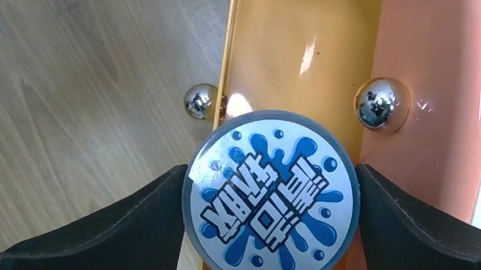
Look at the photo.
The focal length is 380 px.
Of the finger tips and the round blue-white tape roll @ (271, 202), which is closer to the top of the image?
The finger tips
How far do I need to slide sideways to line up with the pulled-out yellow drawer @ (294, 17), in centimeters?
Right by 1.2 centimeters
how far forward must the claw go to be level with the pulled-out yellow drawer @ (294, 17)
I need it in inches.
5.7 inches
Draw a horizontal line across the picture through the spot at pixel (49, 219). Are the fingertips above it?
Yes
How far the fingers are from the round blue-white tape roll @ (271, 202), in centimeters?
2.6 centimeters
